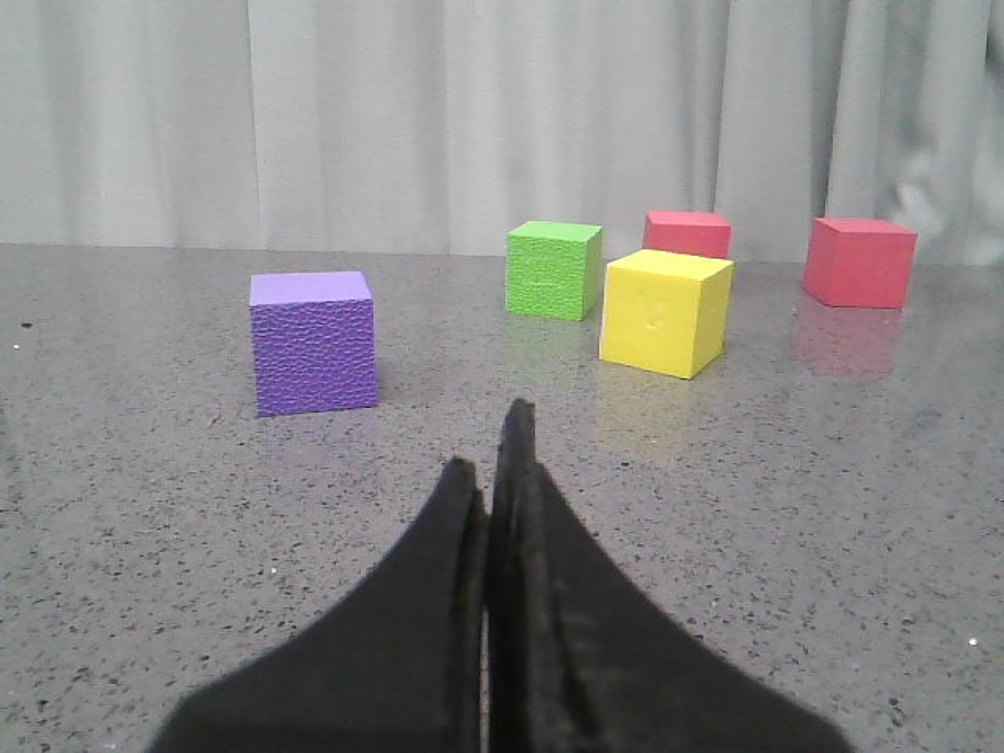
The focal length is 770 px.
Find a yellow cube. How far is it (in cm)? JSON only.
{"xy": [667, 311], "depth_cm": 45.4}
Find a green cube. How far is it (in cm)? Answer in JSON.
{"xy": [554, 272], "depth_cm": 56.1}
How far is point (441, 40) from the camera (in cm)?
70.3
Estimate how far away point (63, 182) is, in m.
0.740
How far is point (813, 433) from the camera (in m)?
0.394
